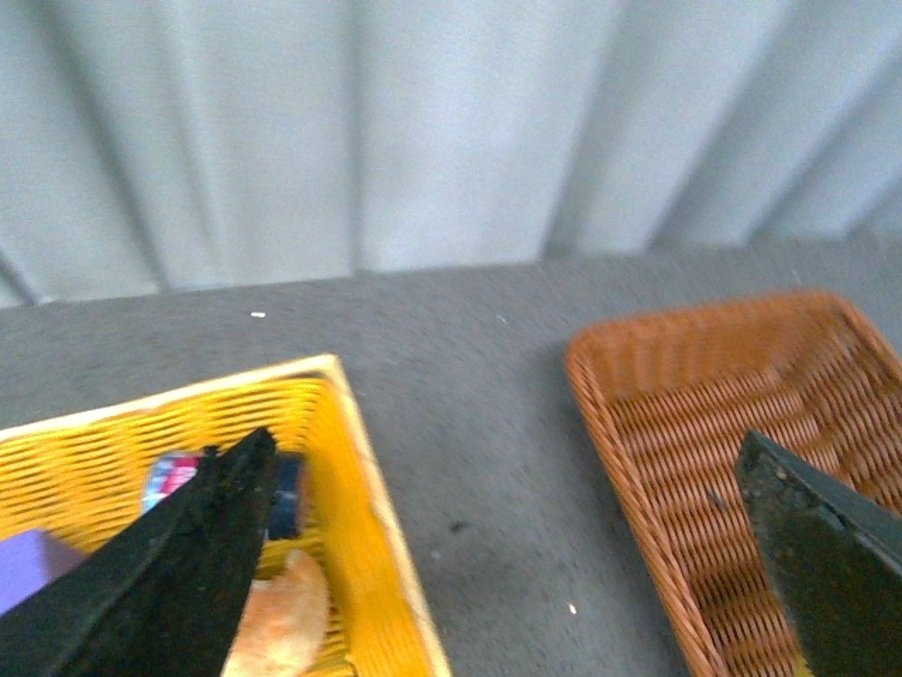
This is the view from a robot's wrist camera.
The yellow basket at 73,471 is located 293 millimetres from the end effector's fingertips.
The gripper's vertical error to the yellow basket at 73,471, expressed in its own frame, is 140 millimetres down.
